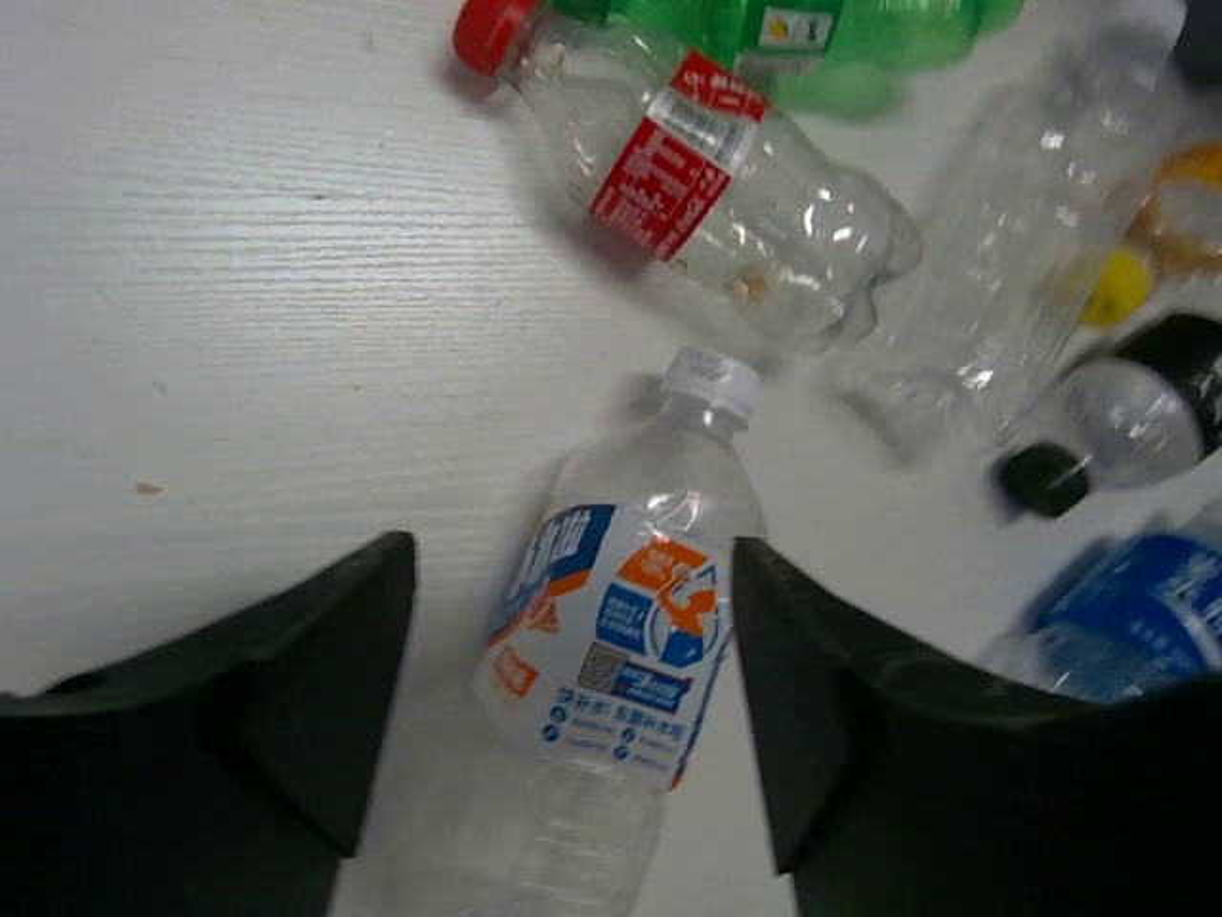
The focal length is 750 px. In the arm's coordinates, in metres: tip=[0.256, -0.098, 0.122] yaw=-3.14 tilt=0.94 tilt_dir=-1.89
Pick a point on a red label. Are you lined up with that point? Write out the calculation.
Red label: pixel (680, 161)
Spot straight below the gripper: (453, 511)
Gap right in the picture ≈ 0.051 m
Gap up in the picture ≈ 0.102 m
Picture right, in the arm's axes = (cos(yaw), sin(yaw)) = (cos(-3.14), sin(-3.14)) = (-1.000, -0.002)
Picture up, in the arm's axes = (-sin(yaw), cos(yaw)) = (0.002, -1.000)
Move = gap right · picture right + gap up · picture up = 0.051 · (-1.000, -0.002) + 0.102 · (0.002, -1.000) = (-0.051, -0.102) m
Goal = tip + move = (0.256, -0.098) + (-0.051, -0.102) = (0.205, -0.200) m
Length of the move = √((-0.051)² + (-0.102)²) = 0.114 m
Lined up (within 0.02 m)? 0.114 ≥ 0.02, so no
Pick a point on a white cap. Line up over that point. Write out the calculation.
White cap: pixel (701, 373)
Spot straight below the gripper: (453, 511)
Gap right in the picture ≈ 0.067 m
Gap up in the picture ≈ 0.044 m
Picture right, in the arm's axes = (cos(yaw), sin(yaw)) = (cos(-3.14), sin(-3.14)) = (-1.000, -0.002)
Picture up, in the arm's axes = (-sin(yaw), cos(yaw)) = (0.002, -1.000)
Move = gap right · picture right + gap up · picture up = 0.067 · (-1.000, -0.002) + 0.044 · (0.002, -1.000) = (-0.067, -0.044) m
Goal = tip + move = (0.256, -0.098) + (-0.067, -0.044) = (0.189, -0.142) m
Length of the move = √((-0.067)² + (-0.044)²) = 0.080 m
Lined up before moving (within 0.02 m)? 0.080 ≥ 0.02, so no
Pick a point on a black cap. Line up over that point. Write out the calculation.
Black cap: pixel (1045, 482)
Spot straight below the gripper: (453, 511)
Gap right in the picture ≈ 0.247 m
Gap up in the picture ≈ 0.008 m
Picture right, in the arm's axes = (cos(yaw), sin(yaw)) = (cos(-3.14), sin(-3.14)) = (-1.000, -0.002)
Picture up, in the arm's axes = (-sin(yaw), cos(yaw)) = (0.002, -1.000)
Move = gap right · picture right + gap up · picture up = 0.247 · (-1.000, -0.002) + 0.008 · (0.002, -1.000) = (-0.247, -0.008) m
Goal = tip + move = (0.256, -0.098) + (-0.247, -0.008) = (0.009, -0.106) m
Length of the move = √((-0.247)² + (-0.008)²) = 0.247 m
Lined up before moving (within 0.02 m)? 0.247 ≥ 0.02, so no
